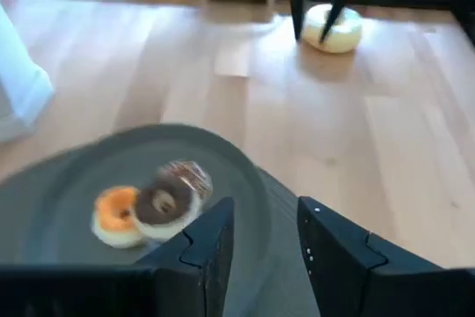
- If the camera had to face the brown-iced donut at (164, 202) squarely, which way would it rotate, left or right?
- Left.
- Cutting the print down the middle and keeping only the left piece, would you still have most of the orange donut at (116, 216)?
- Yes.
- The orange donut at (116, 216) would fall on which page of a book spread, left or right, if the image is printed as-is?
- Left.
